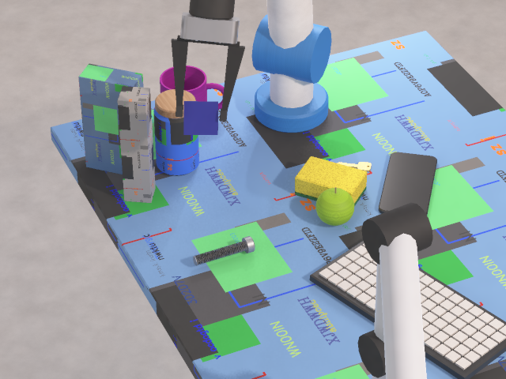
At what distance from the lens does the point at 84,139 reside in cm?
261.0

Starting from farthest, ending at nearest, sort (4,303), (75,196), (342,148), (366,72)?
(75,196)
(4,303)
(366,72)
(342,148)

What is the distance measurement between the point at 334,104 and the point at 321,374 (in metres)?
0.660

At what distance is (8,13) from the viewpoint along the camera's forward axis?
4.611 m

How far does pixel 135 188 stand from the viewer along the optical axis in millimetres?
2554

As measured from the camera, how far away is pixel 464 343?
90.07 inches

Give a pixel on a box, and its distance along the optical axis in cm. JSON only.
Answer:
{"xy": [103, 114], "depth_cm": 256.4}

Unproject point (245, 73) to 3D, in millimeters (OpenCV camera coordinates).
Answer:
(-20, -312, 4364)

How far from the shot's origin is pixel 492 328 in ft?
7.581

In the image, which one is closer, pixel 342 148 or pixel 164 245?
pixel 164 245

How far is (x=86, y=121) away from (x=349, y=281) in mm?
513

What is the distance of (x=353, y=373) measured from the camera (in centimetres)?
226.6

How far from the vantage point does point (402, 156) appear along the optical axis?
2.649 meters

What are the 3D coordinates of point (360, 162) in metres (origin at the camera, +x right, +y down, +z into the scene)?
(0.175, -0.045, 2.647)

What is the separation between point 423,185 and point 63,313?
127.1cm

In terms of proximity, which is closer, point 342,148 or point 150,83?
point 342,148

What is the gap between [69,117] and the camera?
420.9 centimetres

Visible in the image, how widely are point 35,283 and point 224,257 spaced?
1324 millimetres

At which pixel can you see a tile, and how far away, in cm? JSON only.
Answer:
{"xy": [201, 118], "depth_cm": 237.2}
